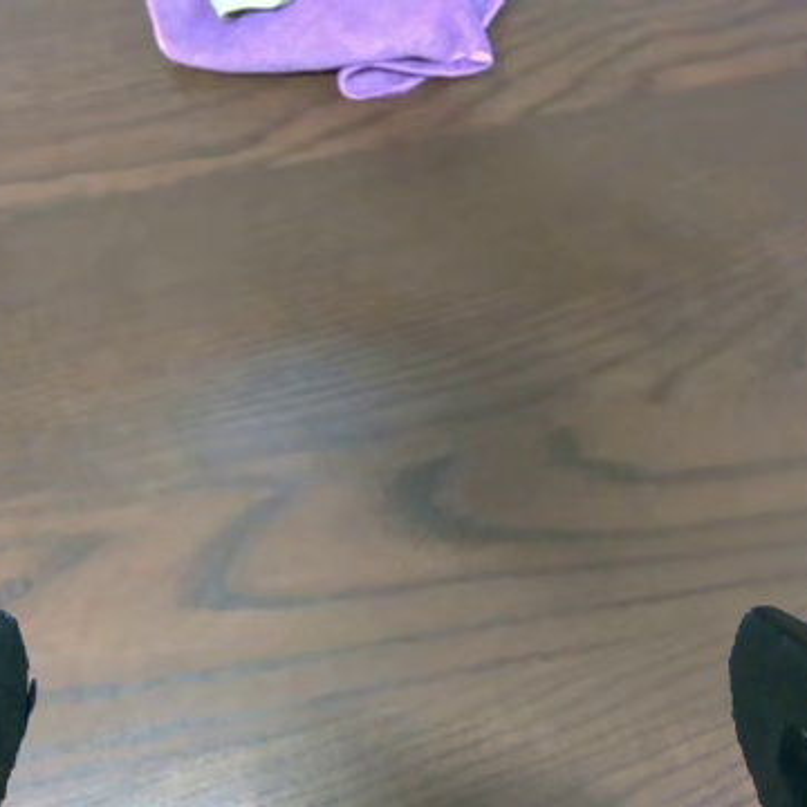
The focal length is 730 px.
Could you estimate how far the purple cloth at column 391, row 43 is from the camera? Use meters. Digits only. -> 0.381
sideways move needed to align with the purple cloth? Use meters. -> right by 0.010
How far above or below the gripper's pointing line does the purple cloth sit in the in-hand camera? Use meters. -> up by 0.083
